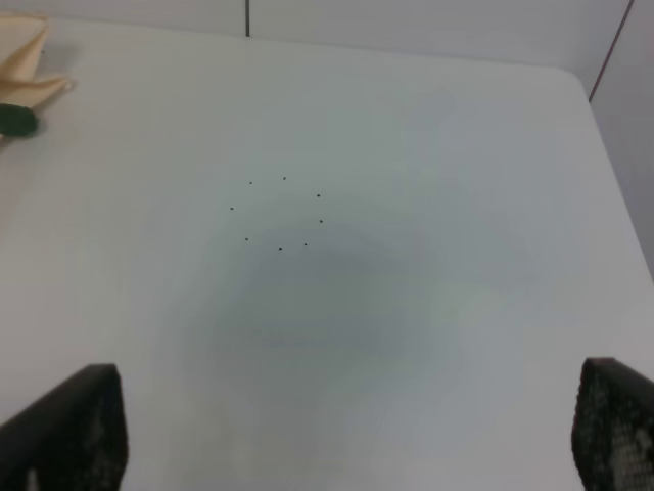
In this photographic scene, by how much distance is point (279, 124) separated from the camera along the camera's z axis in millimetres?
590

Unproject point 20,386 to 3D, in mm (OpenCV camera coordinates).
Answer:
(-191, 86, 391)

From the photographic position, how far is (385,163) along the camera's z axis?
0.55 m

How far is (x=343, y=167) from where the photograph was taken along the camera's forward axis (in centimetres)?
54.9

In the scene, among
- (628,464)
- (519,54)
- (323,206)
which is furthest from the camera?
(519,54)

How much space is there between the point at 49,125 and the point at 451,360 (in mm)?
424

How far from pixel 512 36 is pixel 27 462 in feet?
2.19

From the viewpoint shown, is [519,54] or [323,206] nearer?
[323,206]

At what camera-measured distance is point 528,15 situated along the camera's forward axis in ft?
2.09

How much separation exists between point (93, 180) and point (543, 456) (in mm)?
405

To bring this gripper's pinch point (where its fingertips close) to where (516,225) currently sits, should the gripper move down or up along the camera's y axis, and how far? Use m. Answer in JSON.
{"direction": "up", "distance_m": 0.050}

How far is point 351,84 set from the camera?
637mm

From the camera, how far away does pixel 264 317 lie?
434 millimetres

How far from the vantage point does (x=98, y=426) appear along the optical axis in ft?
0.35

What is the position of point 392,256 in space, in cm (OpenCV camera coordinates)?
(5.3, 0.5, 47.9)

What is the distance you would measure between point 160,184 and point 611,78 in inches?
18.82

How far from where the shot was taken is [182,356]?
41.0 centimetres

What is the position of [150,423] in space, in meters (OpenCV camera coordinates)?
(-0.105, 0.106, 0.376)

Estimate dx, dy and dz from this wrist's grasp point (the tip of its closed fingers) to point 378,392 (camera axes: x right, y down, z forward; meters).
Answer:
(0.030, 0.061, 0.277)

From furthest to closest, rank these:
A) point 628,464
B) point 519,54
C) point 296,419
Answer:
point 519,54, point 296,419, point 628,464

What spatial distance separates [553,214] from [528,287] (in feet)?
0.28

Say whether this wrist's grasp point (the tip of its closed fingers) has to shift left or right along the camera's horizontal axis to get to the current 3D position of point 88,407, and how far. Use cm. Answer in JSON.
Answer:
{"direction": "left", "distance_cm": 4.4}

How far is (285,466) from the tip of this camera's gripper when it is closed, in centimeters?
26.1

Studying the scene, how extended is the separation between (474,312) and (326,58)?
0.35 meters

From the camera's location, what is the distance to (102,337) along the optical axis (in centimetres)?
41.8

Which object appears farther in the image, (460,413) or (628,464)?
(460,413)

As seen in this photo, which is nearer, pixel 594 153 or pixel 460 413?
pixel 460 413
